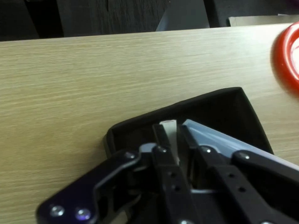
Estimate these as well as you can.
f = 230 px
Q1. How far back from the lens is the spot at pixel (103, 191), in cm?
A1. Somewhere near 9.5 cm.

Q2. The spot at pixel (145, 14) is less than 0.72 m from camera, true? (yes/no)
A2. No.

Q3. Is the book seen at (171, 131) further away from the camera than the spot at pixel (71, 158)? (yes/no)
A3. No.

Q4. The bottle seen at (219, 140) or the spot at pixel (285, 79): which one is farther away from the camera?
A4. The spot at pixel (285, 79).

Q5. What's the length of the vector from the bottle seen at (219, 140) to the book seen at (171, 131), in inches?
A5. ~3.3 in

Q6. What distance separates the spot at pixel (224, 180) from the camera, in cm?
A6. Around 9.7 cm.

